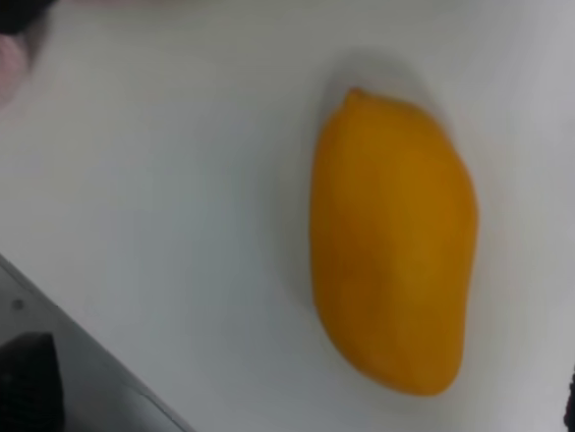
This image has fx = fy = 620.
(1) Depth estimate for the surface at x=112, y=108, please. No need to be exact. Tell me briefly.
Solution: Depth: 0.29 metres.
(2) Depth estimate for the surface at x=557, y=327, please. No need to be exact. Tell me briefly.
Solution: About 0.27 metres from the camera.
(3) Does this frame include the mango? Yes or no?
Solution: yes
